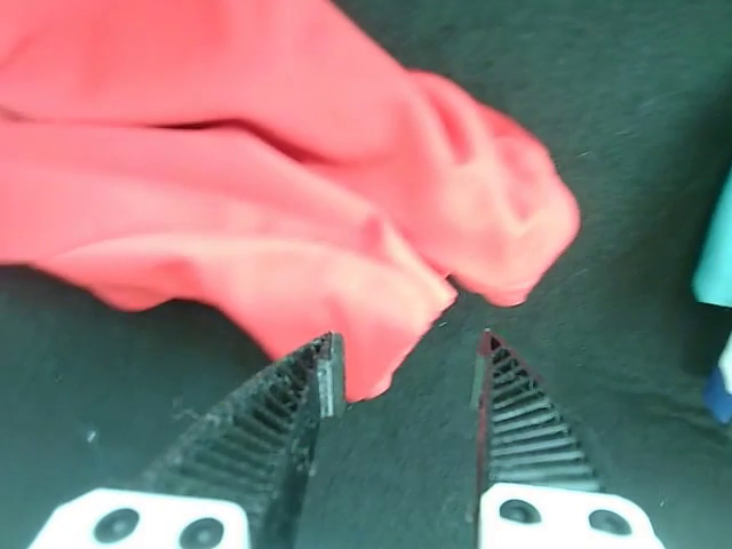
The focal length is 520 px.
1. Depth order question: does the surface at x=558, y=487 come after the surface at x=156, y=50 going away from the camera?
No
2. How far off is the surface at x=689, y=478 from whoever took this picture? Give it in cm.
23.3
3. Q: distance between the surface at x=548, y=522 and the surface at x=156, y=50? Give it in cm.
18.2
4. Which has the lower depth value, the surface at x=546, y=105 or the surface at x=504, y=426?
surface at x=504, y=426
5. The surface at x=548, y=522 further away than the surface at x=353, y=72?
No
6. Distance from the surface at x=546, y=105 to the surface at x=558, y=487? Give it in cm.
15.5
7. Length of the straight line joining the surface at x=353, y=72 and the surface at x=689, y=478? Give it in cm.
22.7
